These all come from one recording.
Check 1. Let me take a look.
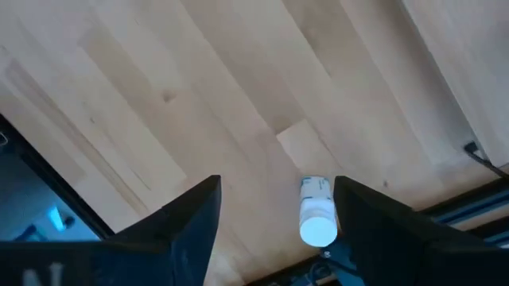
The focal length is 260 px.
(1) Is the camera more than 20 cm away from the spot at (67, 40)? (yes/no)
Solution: Yes
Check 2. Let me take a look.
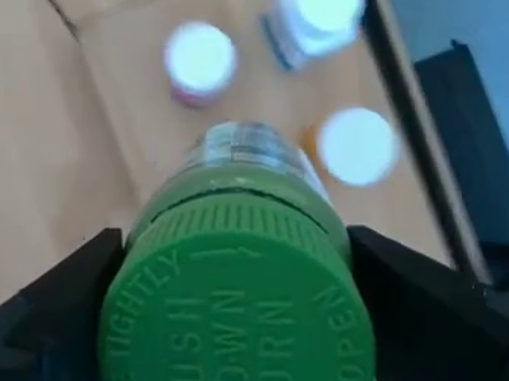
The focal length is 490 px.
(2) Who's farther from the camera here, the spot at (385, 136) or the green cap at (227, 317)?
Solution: spot at (385, 136)
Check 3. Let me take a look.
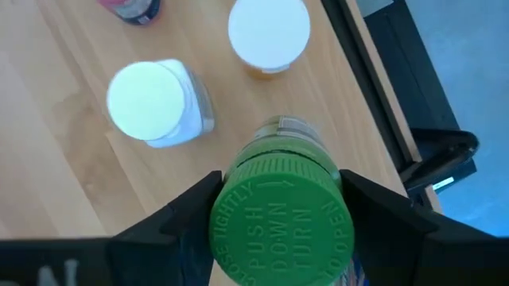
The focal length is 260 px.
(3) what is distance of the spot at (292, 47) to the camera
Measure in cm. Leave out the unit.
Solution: 14.0
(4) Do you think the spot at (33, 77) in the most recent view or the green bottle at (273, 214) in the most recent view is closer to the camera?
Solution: green bottle at (273, 214) in the most recent view
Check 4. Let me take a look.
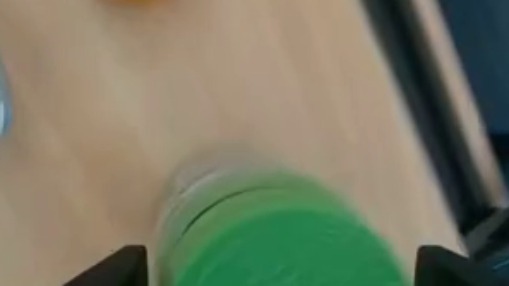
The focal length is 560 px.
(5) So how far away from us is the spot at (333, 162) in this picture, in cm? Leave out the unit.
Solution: 18.9
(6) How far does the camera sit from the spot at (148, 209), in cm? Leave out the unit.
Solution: 17.9
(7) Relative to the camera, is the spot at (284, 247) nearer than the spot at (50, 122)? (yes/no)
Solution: Yes
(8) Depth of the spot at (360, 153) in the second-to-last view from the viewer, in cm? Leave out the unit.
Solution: 21.1
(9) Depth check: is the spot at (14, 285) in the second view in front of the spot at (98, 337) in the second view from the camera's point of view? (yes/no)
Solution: No
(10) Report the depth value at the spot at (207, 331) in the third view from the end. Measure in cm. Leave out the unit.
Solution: 7.6
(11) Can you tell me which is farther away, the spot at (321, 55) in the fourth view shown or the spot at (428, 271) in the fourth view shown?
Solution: spot at (321, 55) in the fourth view shown
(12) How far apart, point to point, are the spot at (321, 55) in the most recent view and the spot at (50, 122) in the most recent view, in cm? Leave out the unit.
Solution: 8.9
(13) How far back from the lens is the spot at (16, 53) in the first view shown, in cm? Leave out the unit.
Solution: 34.9
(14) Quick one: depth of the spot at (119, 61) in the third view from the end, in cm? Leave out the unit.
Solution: 34.3
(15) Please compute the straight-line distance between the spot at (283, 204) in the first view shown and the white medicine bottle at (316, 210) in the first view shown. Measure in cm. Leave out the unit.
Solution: 9.4
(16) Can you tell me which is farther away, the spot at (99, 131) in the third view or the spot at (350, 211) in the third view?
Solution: spot at (99, 131) in the third view
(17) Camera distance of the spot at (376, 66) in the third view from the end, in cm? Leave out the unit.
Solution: 38.3
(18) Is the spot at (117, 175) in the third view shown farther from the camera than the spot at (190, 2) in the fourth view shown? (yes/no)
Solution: Yes
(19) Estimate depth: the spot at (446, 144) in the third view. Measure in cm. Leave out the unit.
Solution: 23.6
